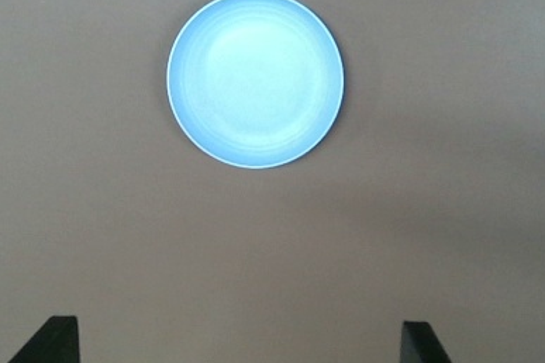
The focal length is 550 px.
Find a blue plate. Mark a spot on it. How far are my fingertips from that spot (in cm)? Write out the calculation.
Where the fingertips would meet: at (240, 353), depth ≈ 16.4 cm
Blue plate: at (257, 78), depth ≈ 63.5 cm
Ahead = object depth - fingertip depth = 63.5 - 16.4 = 47.1 cm
Right of the fingertips ≈ -1.0 cm
Down from the fingertips ≈ -14.3 cm
Straight-line distance = sqrt(ahead^2 + right^2 + down^2) = sqrt(47.1^2 + (-1.0)^2 + (-14.3)^2) = 49.2 cm
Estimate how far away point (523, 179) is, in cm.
64.9
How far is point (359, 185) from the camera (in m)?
0.661
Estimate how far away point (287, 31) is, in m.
0.620
